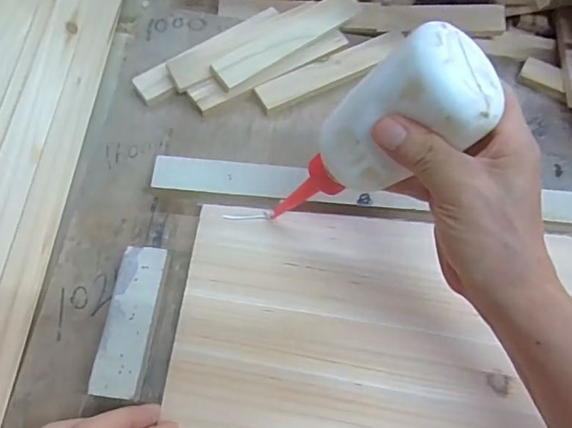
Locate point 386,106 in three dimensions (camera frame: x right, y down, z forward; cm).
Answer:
(5.3, -5.6, 25.8)

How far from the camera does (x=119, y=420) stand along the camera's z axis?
0.28m

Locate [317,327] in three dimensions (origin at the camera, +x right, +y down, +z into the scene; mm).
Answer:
(22, 80, 335)

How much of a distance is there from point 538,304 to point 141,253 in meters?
0.25

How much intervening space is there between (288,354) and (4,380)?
0.622 feet

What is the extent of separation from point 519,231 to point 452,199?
35 millimetres

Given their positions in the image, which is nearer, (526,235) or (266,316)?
(526,235)

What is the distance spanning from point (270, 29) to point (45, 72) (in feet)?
0.65

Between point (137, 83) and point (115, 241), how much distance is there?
14.6 cm

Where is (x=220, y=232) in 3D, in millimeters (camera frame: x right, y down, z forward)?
(-50, 14, 365)

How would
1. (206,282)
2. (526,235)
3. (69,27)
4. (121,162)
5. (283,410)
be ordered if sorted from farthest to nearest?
1. (69,27)
2. (121,162)
3. (206,282)
4. (283,410)
5. (526,235)

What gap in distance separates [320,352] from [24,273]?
0.721 ft

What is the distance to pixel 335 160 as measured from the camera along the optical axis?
0.29 m

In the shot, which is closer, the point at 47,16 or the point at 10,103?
the point at 10,103

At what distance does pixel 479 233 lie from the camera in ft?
0.80

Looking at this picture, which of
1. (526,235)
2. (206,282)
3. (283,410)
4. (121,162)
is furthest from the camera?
(121,162)

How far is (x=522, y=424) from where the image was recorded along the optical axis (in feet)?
1.04

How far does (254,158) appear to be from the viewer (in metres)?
0.41

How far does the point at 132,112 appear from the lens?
0.42m

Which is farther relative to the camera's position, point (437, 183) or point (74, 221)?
point (74, 221)

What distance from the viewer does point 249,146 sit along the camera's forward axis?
41.4 cm

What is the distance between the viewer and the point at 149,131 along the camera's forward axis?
411 mm

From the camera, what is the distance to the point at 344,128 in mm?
275
